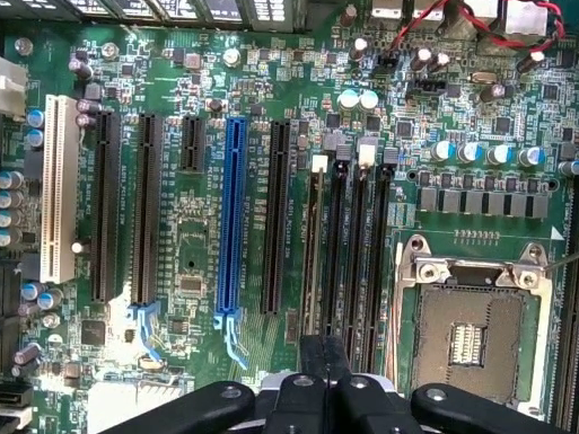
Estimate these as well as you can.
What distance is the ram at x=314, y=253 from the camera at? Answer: Approximately 20.9 cm.
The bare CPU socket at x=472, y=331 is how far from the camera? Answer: Approximately 21.1 cm.
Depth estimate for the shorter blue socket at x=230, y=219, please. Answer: Approximately 20.6 cm.
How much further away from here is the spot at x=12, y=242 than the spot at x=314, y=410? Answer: Approximately 11.3 cm.
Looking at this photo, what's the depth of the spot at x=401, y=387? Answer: Approximately 21.3 cm.
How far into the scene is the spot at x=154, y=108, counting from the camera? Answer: Approximately 20.9 cm.
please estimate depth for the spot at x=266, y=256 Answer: Approximately 20.8 cm.
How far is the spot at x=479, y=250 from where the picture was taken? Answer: Approximately 21.1 cm.
